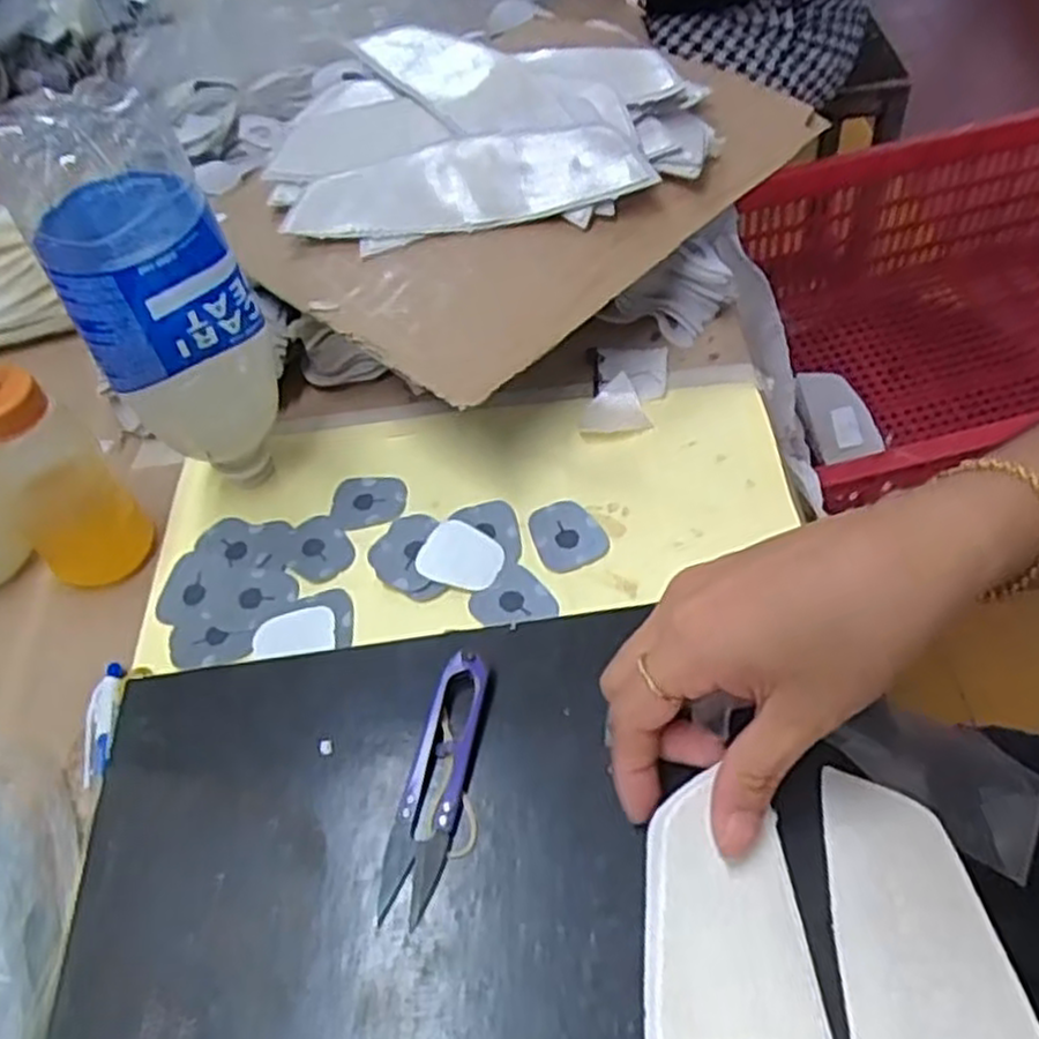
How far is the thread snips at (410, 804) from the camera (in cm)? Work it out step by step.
Endpoints: (467, 652), (379, 927)
Physical size ≈ 10.7 cm
Apparent size = √((467 − 379)² + (927 − 652)²) = 289 px
Focal length ≈ 860 px
Distance = focal length × physical size ÷ apparent size = 860 × 10.7 ÷ 289 = 31.8 cm
